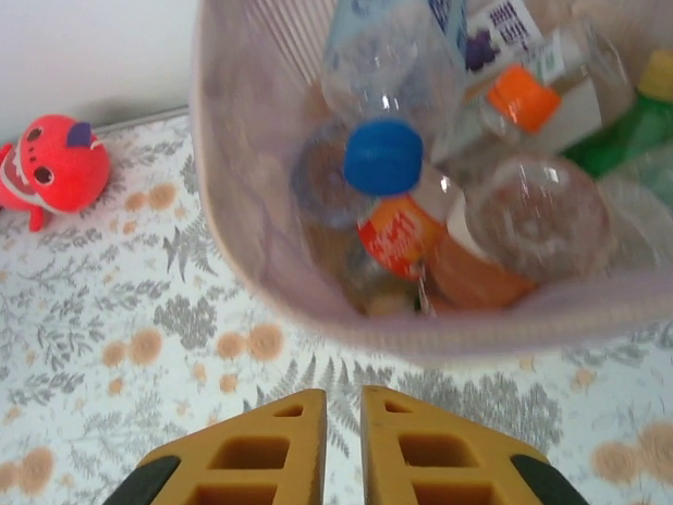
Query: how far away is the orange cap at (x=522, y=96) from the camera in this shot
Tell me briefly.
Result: Along the camera's viewing axis, the orange cap at (x=522, y=96) is 7.5 inches out.
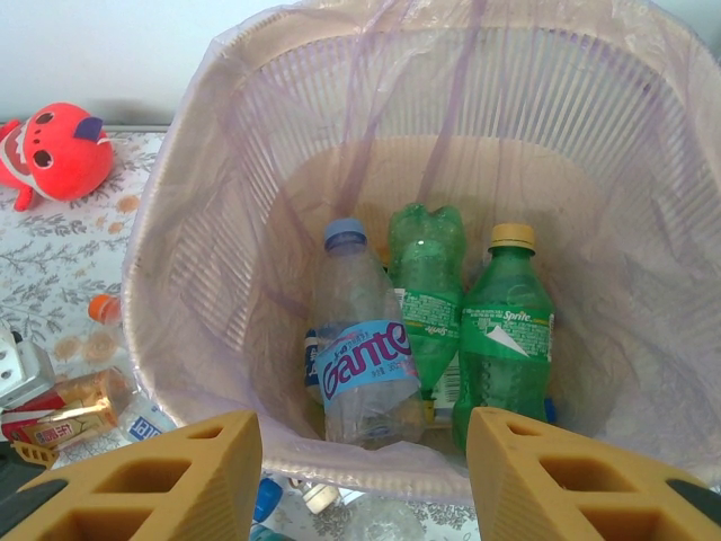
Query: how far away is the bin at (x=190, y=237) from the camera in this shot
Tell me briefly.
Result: Along the camera's viewing axis, the bin at (x=190, y=237) is 8.2 inches out.
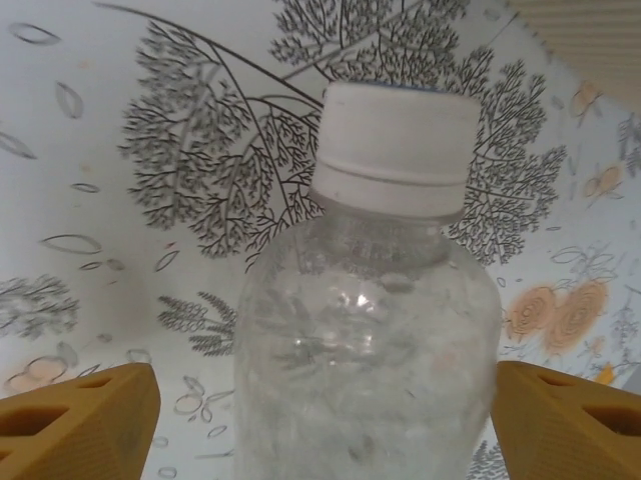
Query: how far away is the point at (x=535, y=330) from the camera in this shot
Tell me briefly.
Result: Along the camera's viewing axis, the point at (x=535, y=330) is 7.7 inches out.
